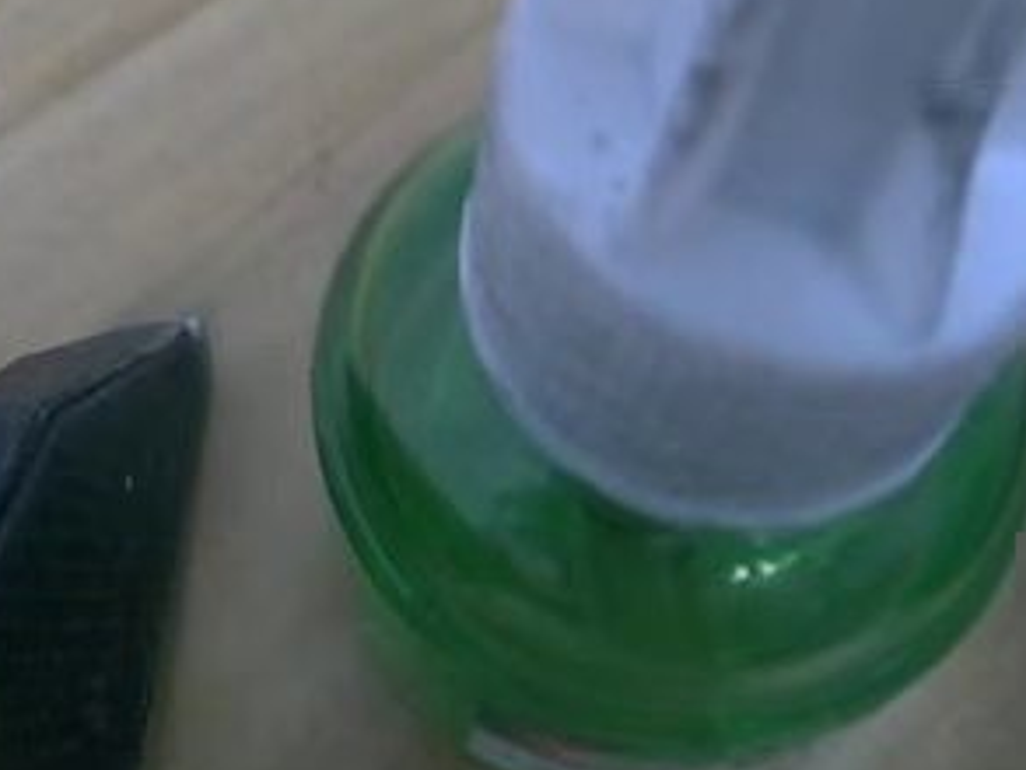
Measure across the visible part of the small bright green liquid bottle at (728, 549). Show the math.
Actual size ≈ 4.0 cm
Opposite edges: (318, 384), (954, 640)
Size in the image = sqrt((954 - 318)^2 + (640 - 384)^2) = 686 px
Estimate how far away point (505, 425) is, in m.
0.067
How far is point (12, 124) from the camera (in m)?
0.118
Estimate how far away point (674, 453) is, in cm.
6.1
